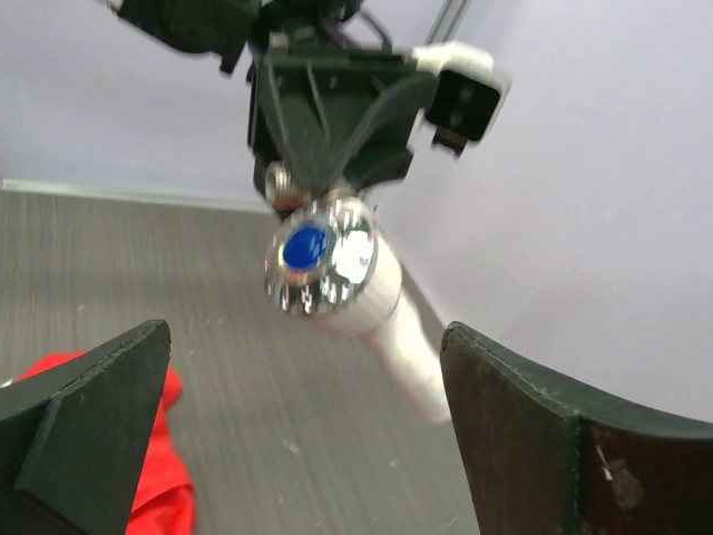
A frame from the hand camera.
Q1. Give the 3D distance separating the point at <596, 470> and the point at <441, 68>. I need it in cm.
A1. 27.3

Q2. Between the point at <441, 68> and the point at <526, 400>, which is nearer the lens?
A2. point at <526, 400>

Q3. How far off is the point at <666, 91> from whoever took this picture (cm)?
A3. 56.8

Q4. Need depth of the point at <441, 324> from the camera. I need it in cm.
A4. 81.4

